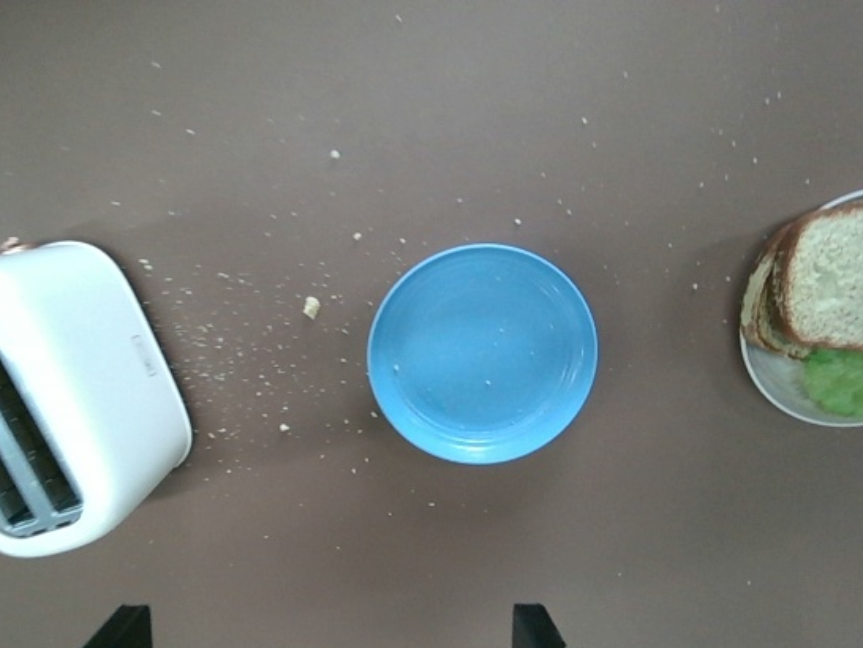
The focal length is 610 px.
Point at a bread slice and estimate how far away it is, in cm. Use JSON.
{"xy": [822, 264], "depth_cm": 44.9}
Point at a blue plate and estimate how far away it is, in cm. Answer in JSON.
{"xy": [482, 340], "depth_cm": 54.5}
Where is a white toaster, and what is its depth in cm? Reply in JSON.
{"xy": [22, 370], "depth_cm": 41.8}
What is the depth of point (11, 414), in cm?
44.5
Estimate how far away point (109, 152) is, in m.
0.53
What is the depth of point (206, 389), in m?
0.59
